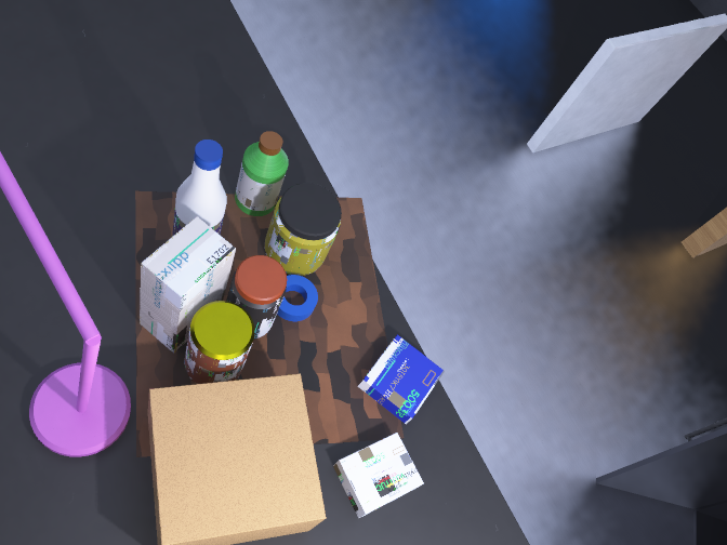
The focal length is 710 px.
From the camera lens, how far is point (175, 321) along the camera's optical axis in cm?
80.8

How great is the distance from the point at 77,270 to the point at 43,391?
0.562ft

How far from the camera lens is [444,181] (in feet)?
7.420

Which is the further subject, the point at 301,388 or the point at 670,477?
the point at 670,477

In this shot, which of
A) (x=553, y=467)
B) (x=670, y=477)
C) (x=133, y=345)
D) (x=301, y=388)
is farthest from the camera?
(x=553, y=467)

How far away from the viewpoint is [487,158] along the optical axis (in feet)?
7.749

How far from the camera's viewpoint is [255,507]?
741mm

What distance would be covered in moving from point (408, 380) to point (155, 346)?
329 mm

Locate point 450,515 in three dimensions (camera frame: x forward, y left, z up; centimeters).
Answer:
(89.0, -10.9, -30.5)

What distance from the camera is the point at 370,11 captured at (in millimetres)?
2547

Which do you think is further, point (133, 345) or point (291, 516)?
point (133, 345)

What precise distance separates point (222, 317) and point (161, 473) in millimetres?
183

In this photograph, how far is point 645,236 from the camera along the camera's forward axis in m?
2.394

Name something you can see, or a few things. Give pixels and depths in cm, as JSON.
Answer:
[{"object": "box", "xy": [378, 475], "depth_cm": 85.5}, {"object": "can", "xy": [219, 342], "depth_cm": 79.4}]

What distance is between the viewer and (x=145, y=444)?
825mm

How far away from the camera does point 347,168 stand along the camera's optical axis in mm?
2177

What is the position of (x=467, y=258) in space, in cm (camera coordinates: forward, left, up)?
(214.1, -31.4, 4.1)

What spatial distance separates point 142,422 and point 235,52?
630 millimetres
